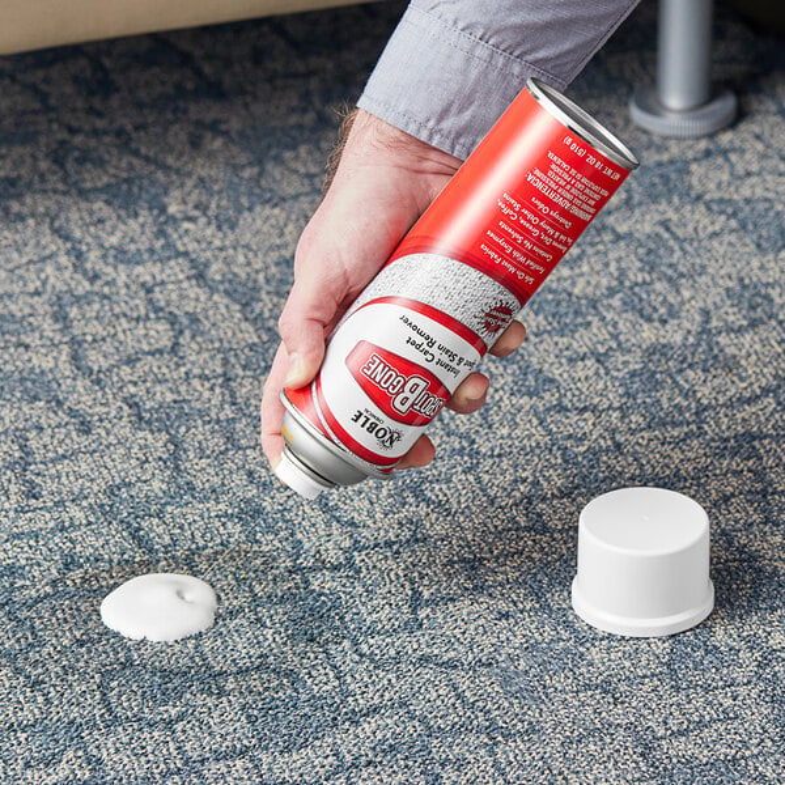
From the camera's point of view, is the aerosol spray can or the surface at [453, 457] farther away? the surface at [453, 457]
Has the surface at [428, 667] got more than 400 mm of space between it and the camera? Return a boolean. true
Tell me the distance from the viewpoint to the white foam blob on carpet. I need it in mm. 948 mm
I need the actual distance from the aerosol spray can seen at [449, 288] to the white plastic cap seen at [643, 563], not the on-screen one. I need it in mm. 162 mm
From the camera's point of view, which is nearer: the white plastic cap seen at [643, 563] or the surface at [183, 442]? the white plastic cap seen at [643, 563]
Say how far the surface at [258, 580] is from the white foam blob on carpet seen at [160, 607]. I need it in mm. 54 mm
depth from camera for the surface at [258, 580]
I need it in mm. 971 mm
